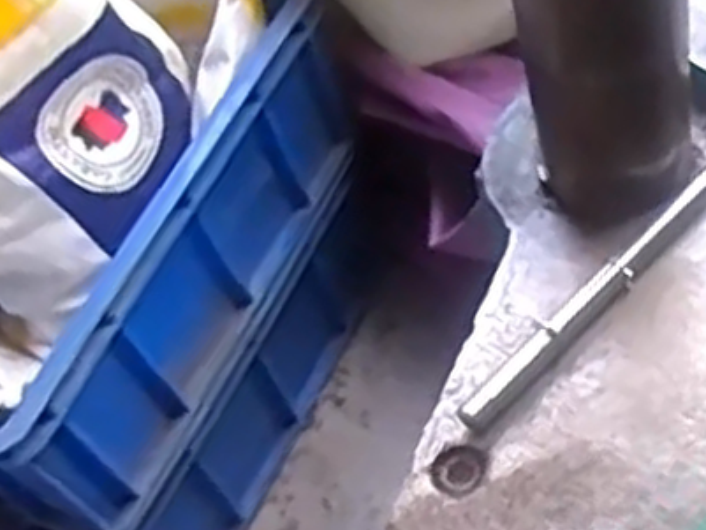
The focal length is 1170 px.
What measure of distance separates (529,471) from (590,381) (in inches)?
1.75

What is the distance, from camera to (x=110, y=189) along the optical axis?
821mm

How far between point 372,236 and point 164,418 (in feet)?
0.971

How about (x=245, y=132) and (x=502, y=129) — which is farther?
(x=245, y=132)

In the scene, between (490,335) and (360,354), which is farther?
(360,354)

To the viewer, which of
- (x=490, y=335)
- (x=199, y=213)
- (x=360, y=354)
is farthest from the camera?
(x=360, y=354)

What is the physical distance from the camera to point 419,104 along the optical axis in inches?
37.81

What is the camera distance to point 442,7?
90.3 cm

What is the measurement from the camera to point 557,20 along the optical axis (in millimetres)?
418

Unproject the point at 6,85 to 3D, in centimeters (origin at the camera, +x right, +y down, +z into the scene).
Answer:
(-19.2, -10.1, 74.9)

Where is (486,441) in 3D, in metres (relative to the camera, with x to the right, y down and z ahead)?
(0.050, 0.066, 0.439)

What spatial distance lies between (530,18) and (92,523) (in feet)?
1.633

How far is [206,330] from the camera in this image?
0.845 metres

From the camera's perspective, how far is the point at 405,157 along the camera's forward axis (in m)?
1.034

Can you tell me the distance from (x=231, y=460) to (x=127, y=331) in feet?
0.619

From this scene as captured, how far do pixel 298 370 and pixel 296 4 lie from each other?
31.4cm

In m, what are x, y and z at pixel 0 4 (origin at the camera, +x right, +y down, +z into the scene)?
(-0.184, -0.139, 0.714)

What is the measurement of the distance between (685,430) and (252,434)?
55.9 cm

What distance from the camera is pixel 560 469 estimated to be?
425 mm

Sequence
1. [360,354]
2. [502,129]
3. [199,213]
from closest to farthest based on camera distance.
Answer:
1. [502,129]
2. [199,213]
3. [360,354]

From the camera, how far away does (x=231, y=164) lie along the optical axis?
820 mm

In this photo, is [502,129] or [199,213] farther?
[199,213]

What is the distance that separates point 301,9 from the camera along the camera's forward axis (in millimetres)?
835
